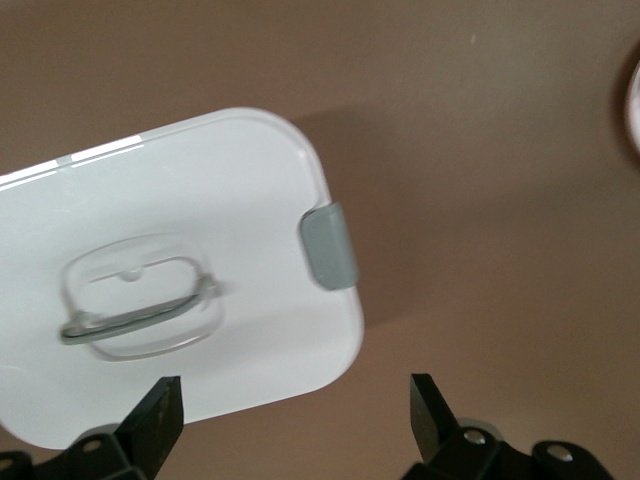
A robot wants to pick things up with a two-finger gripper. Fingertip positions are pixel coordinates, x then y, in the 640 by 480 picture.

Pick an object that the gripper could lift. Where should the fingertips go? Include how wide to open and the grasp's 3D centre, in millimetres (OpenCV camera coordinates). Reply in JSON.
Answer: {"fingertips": [[100, 306], [120, 348]], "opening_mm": 38, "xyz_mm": [-169, 69, 307]}

